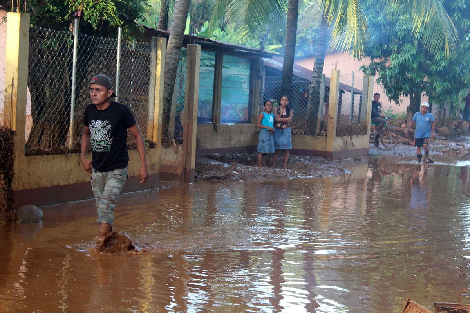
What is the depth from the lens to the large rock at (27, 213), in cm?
669.9
